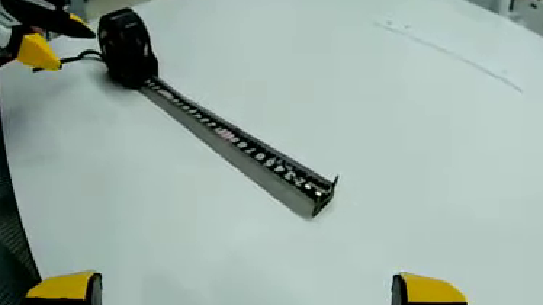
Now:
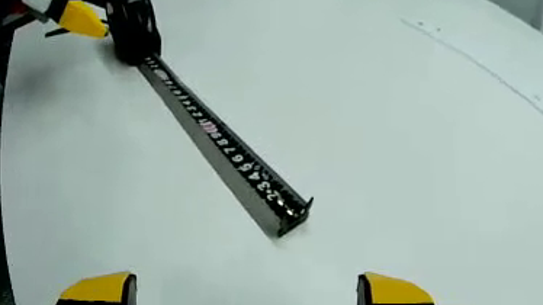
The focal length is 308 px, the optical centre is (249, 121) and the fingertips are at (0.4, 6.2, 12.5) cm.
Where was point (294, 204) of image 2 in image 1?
[321, 185]
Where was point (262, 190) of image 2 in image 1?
[289, 180]
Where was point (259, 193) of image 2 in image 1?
[288, 183]
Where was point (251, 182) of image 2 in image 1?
[279, 174]
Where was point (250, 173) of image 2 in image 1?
[275, 167]
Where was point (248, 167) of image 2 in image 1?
[272, 162]
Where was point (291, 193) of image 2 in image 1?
[315, 177]
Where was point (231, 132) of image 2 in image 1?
[247, 135]
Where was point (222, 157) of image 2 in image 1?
[246, 158]
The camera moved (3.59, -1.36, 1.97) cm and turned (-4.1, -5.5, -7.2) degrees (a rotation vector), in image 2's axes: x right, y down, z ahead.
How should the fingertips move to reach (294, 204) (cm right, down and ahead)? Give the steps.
Same point in image 1: (321, 185)
Lens distortion: small
Without the rotation = (321, 185) rotated by (4.1, 5.5, 7.2) degrees = (344, 174)
Parallax in x = 344 − 294 = 50 px
Pixels from centre = 344 − 249 = 95 px
Depth = (focal length × move right − pixels from centre × move ahead) / parallax = (308 × 3.59 − 95 × 1.97) / 50 = (1105.72 − 187.15) / 50 = 918.57 / 50 = 18.4 cm
Right of the camera = (x − centre x) × depth / focal length = (294 − 249) × 18.4 / 308 = 2.7 cm
Down from the camera = (y − centre y) × depth / focal length = (204 − 121) × 18.4 / 308 = 5.0 cm
Offset = (right, down, depth) − fingertips = (2.7, 5.0, 18.4) − (0.4, 6.2, 12.5) = (2.3, -1.2, 5.9) cm
Would closing now pinch that exact spot? no
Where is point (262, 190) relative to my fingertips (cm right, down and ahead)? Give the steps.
Same point in image 1: (289, 180)
Lens distortion: small
Without the rotation = (289, 180) rotated by (4.1, 5.5, 7.2) degrees = (312, 165)
Parallax in x = 312 − 262 = 50 px
Pixels from centre = 312 − 249 = 63 px
Depth = (focal length × move right − pixels from centre × move ahead) / parallax = (308 × 3.59 − 63 × 1.97) / 50 = (1105.72 − 124.11) / 50 = 981.61 / 50 = 19.6 cm
Right of the camera = (x − centre x) × depth / focal length = (262 − 249) × 19.6 / 308 = 0.8 cm
Down from the camera = (y − centre y) × depth / focal length = (190 − 121) × 19.6 / 308 = 4.4 cm
Offset = (right, down, depth) − fingertips = (0.8, 4.4, 19.6) − (0.4, 6.2, 12.5) = (0.4, -1.8, 7.1) cm
Would closing now pinch that exact spot? no
